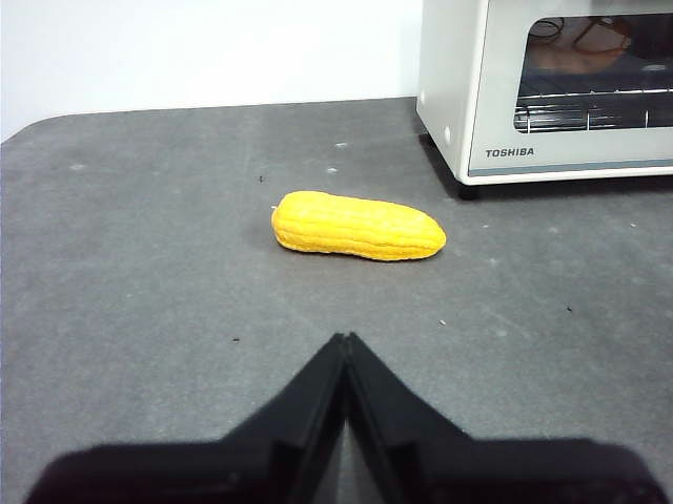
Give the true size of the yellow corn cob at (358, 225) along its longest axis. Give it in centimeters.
Best guess, 13.6 centimeters.
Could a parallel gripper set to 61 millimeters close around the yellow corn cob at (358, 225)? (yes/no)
Yes.
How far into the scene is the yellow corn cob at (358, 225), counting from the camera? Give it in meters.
Depth: 0.353 meters.
